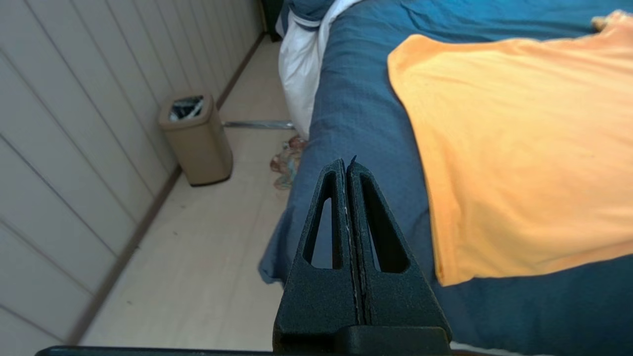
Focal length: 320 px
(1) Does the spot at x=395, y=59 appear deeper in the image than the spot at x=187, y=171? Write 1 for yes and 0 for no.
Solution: 0
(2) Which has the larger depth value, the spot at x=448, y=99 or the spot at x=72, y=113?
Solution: The spot at x=72, y=113
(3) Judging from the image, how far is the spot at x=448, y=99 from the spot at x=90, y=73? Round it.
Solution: 99 cm
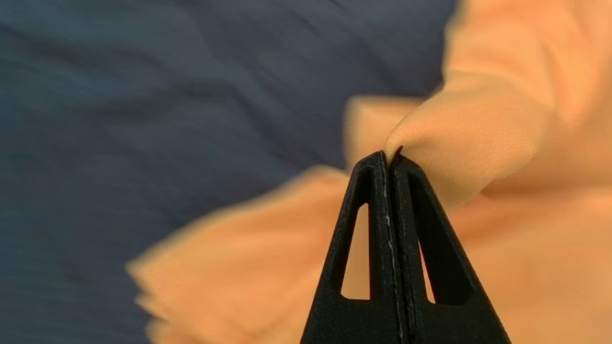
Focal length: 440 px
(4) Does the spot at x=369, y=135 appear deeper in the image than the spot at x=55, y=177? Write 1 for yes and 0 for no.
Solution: 0
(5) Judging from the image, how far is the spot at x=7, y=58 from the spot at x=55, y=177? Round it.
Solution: 8 cm
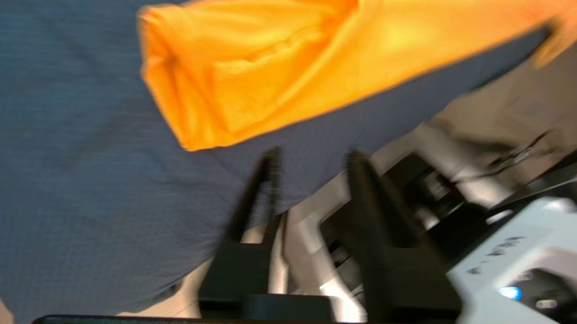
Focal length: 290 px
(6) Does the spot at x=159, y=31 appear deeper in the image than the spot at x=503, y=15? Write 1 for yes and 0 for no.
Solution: 0
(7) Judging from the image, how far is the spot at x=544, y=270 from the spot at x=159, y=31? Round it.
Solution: 42 cm
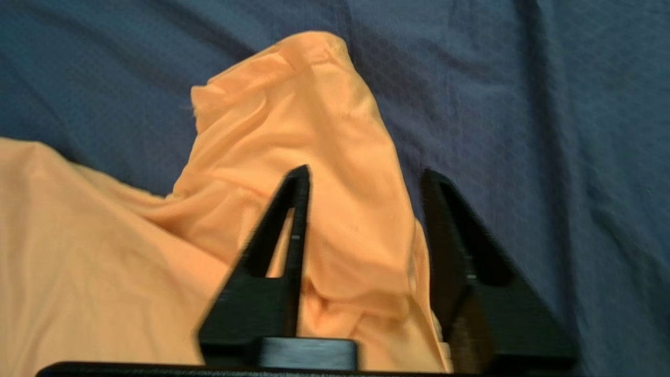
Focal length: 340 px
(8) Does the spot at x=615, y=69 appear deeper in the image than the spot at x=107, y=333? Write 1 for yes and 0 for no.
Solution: 0
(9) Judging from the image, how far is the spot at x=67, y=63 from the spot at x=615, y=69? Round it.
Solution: 42 cm
